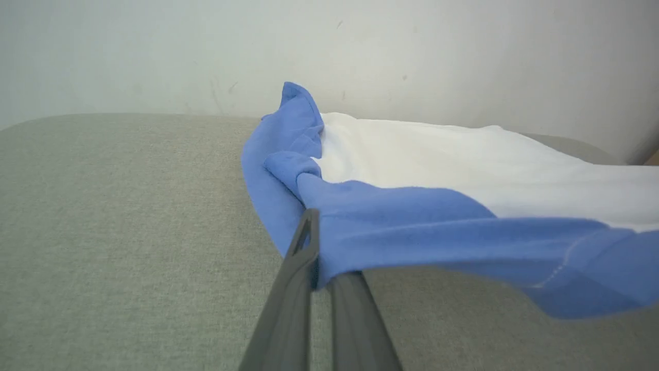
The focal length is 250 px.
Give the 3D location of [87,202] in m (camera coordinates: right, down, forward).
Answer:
(-0.211, 0.021, 0.217)

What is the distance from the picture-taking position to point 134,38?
0.44 metres

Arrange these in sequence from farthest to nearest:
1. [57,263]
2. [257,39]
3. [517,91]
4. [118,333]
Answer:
1. [517,91]
2. [257,39]
3. [57,263]
4. [118,333]

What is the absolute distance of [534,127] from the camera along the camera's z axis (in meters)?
0.65

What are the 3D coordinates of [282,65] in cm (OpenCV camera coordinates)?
(-8.9, -22.2, 49.6)

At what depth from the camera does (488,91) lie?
0.57 metres

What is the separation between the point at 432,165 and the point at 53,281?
354mm

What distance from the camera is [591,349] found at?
0.17 meters

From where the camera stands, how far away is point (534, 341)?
166 mm

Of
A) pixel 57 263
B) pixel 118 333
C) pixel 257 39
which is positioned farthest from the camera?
pixel 257 39

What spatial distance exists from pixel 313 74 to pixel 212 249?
1.380 ft

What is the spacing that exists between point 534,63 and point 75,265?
79.2 centimetres

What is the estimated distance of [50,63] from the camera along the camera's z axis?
0.44m

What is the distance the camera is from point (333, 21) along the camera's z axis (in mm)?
454

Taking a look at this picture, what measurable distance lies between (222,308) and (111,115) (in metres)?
0.36

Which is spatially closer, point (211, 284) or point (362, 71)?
point (211, 284)

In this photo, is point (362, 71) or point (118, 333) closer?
point (118, 333)

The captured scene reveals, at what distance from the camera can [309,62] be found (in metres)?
0.50

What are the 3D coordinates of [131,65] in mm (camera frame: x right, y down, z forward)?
(-369, -214, 466)

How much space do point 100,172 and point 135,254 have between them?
0.13 meters

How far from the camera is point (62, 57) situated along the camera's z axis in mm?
440

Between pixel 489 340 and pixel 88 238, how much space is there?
29.6 cm
